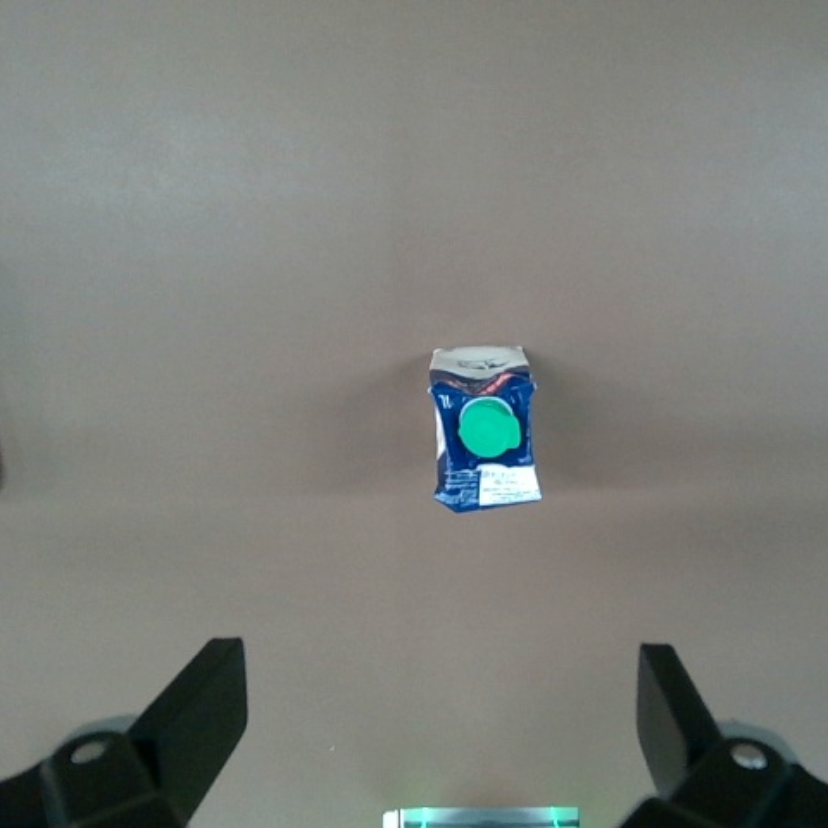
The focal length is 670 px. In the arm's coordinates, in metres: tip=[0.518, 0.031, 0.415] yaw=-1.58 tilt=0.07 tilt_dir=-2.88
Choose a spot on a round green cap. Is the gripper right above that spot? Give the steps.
Round green cap: at (490, 432)
Spot straight below the gripper: (462, 448)
Error right in the picture ≈ 0.016 m
Error up in the picture ≈ 0.011 m
Picture right, in the arm's axes = (cos(yaw), sin(yaw)) = (cos(-1.58), sin(-1.58)) = (-0.009, -1.000)
Picture up, in the arm's axes = (-sin(yaw), cos(yaw)) = (1.000, -0.009)
Move = error right × picture right + error up × picture up = 0.016 × (-0.009, -1.000) + 0.011 × (1.000, -0.009) = (0.011, -0.016) m
New position = tip + move = (0.518, 0.031) + (0.011, -0.016) = (0.529, 0.015) m
Distance to move = √(0.011² + (-0.016)²) = 0.019 m
Lined up (within 0.02 m)? 0.019 < 0.02, so yes
